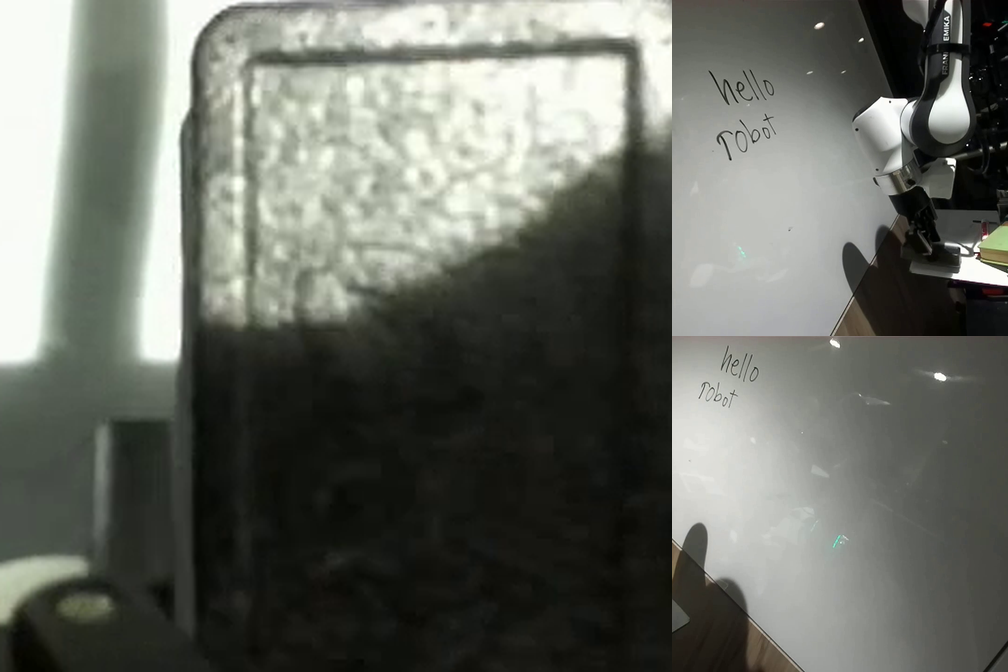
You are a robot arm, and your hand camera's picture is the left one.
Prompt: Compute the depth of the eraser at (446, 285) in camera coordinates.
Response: Looks like 17.7cm.

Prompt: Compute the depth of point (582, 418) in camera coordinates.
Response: Looks like 17.7cm.

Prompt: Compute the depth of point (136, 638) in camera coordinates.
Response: Looks like 11.6cm.

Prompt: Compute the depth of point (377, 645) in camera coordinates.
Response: Looks like 17.5cm.

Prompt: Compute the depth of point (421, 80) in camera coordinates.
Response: Looks like 17.7cm.

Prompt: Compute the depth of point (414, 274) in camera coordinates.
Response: Looks like 17.7cm.

